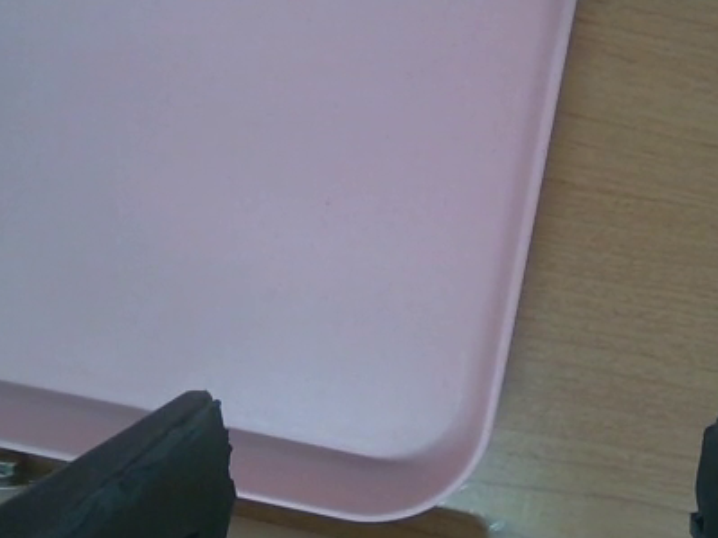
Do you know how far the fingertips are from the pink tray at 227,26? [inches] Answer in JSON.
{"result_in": 5.1}
